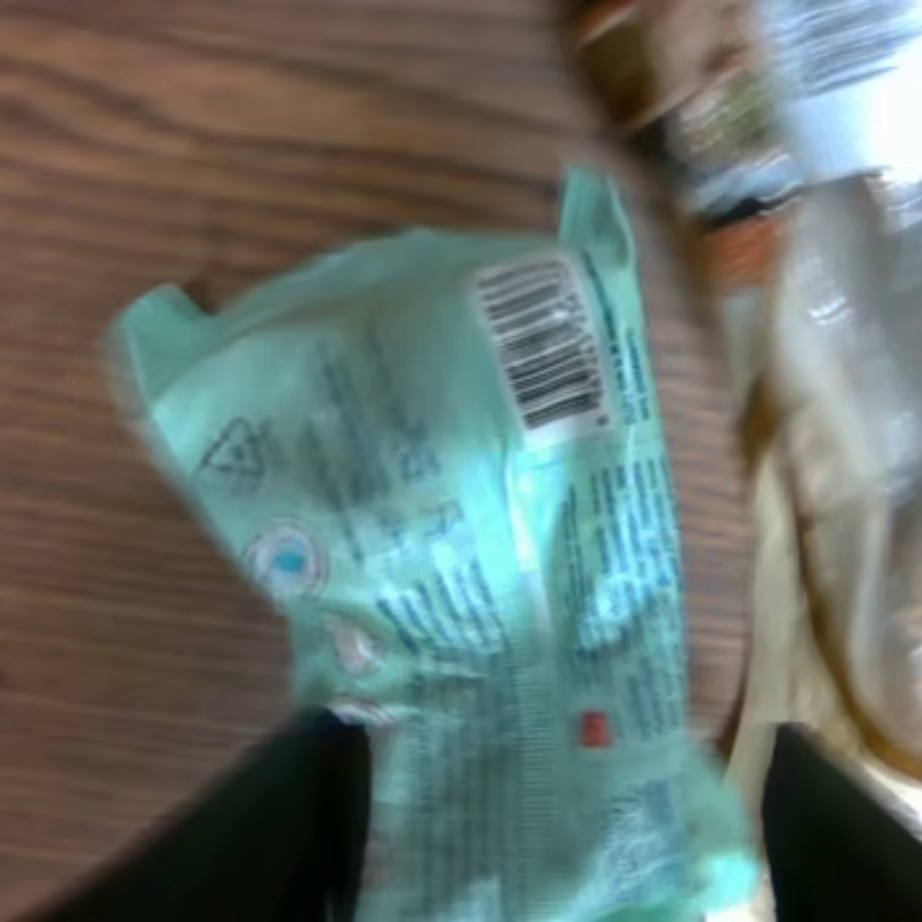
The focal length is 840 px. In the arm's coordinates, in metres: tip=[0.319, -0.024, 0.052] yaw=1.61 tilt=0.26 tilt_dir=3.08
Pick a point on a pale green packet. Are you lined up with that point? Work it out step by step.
Pale green packet: at (400, 418)
Where the gripper would land: (549, 639)
Offset right in the picture ≈ -0.022 m
Offset up in the picture ≈ 0.034 m
Picture right, in the arm's axes = (cos(yaw), sin(yaw)) = (cos(1.61), sin(1.61)) = (-0.039, 0.999)
Picture up, in the arm's axes = (-sin(yaw), cos(yaw)) = (-0.999, -0.039)
Move = offset right * picture right + offset up * picture up = -0.022 * (-0.039, 0.999) + 0.034 * (-0.999, -0.039) = (-0.033, -0.023) m
New position = tip + move = (0.319, -0.024) + (-0.033, -0.023) = (0.286, -0.047) m
Length of the move = sqrt((-0.033)^2 + (-0.023)^2) = 0.040 m
Lined up (within 0.02 m)? 0.040 >= 0.02, so no
